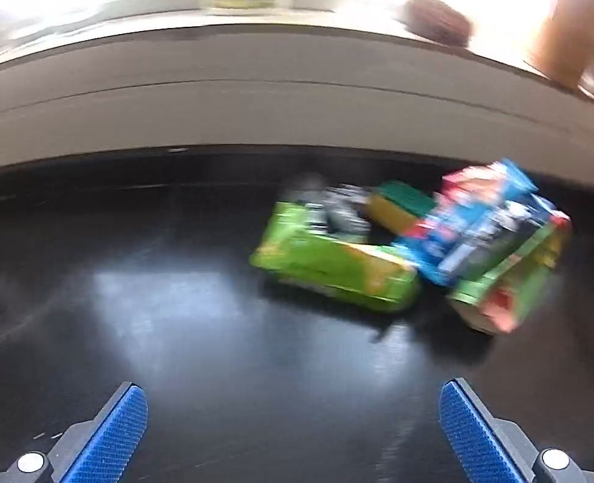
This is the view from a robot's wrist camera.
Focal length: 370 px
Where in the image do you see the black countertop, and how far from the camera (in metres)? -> (167, 348), 0.253 m
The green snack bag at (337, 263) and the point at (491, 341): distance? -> Approx. 0.150 m
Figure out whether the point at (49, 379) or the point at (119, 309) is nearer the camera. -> The point at (49, 379)
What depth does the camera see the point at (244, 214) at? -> Approx. 0.362 m
